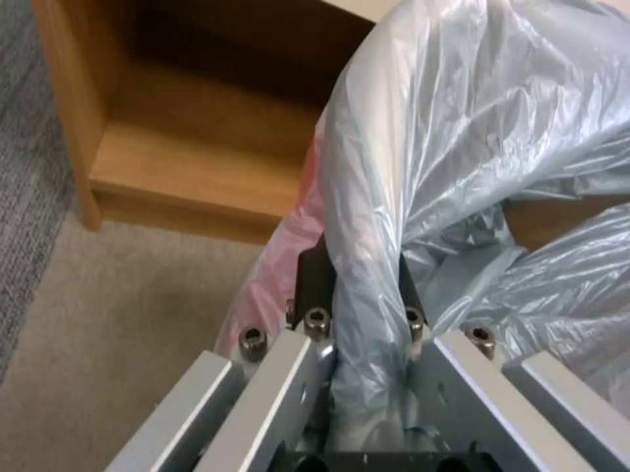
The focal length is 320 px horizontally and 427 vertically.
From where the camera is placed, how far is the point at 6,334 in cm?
31.9

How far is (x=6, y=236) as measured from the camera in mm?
358

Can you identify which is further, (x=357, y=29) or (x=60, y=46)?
(x=357, y=29)

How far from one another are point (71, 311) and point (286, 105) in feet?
1.18

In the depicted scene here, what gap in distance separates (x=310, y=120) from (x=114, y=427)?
403 mm

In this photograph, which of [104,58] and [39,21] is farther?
[104,58]

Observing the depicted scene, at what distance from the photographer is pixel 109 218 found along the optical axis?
40.4 centimetres

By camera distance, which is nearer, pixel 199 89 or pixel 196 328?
pixel 196 328

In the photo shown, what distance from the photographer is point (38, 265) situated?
1.170 feet

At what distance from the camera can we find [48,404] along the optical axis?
30.6 cm

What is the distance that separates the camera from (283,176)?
450 mm

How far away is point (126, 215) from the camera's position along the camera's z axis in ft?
1.32

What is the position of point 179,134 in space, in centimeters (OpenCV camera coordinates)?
(-17.9, -9.9, 41.9)

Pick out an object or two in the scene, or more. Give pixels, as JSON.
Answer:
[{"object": "bunched film", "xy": [473, 132]}]

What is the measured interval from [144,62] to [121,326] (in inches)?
11.07

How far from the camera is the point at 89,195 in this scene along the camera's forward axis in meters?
0.36

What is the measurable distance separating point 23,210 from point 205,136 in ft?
0.72

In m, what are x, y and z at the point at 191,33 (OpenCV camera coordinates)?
(-0.204, -0.248, 0.521)
